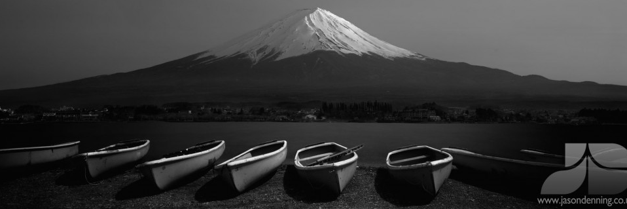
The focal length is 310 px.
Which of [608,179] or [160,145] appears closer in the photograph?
[608,179]

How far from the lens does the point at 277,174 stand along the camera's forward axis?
634 inches

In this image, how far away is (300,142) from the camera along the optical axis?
1328 inches

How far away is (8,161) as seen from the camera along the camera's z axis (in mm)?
14905

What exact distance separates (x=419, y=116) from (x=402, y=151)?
56.5 metres

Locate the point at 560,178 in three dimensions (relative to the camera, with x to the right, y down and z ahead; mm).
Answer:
(10242, 3074, 12822)

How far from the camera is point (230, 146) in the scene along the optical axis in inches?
1207

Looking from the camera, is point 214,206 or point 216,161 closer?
point 214,206

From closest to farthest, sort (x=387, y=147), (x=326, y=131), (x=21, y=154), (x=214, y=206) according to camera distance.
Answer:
(x=214, y=206) → (x=21, y=154) → (x=387, y=147) → (x=326, y=131)

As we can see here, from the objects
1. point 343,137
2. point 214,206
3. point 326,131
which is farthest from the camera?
point 326,131

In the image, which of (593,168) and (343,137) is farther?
(343,137)

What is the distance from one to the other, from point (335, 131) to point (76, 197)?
36846 mm

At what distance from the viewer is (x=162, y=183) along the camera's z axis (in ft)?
41.7

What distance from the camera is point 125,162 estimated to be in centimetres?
1610

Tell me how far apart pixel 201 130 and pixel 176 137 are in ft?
33.9

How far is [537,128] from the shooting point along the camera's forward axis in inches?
2245

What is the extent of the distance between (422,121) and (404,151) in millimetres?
54442

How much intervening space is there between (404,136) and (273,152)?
29380 mm

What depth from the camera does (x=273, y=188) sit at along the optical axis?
14.0 metres

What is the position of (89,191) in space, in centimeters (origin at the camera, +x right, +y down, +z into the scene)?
(-1004, 392, 1372)

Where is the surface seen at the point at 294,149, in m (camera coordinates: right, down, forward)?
(-1.72, 4.18, 28.29)

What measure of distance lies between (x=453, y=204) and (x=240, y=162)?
8.49 m

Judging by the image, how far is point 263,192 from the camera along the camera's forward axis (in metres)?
13.3
